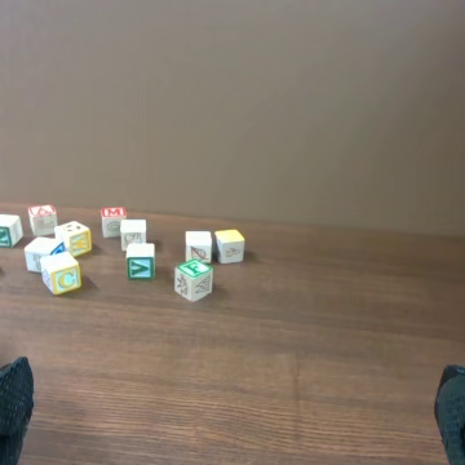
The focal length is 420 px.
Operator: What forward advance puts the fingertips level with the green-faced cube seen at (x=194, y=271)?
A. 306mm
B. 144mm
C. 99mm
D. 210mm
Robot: A.
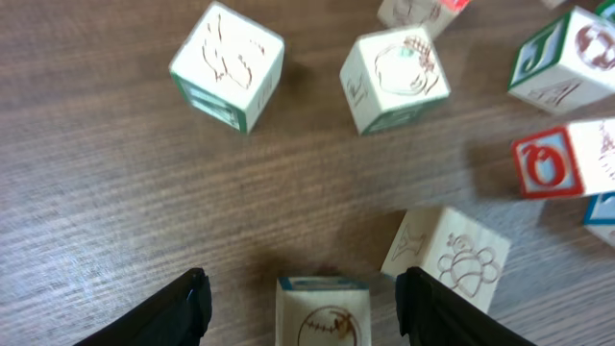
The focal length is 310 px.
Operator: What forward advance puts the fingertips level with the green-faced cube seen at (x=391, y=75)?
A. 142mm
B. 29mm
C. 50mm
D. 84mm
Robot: C.
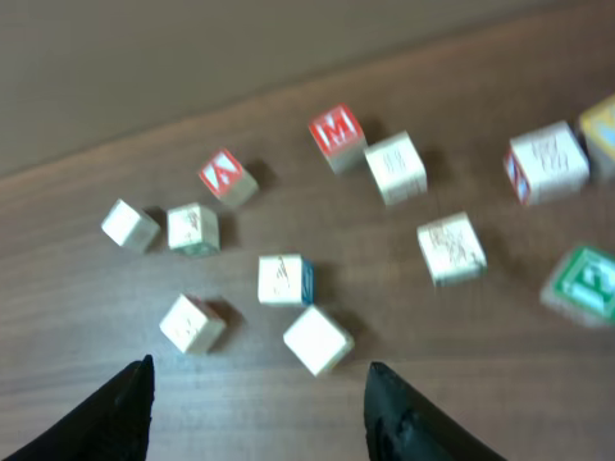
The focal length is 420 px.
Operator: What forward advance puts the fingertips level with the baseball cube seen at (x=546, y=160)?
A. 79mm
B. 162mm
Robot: B.
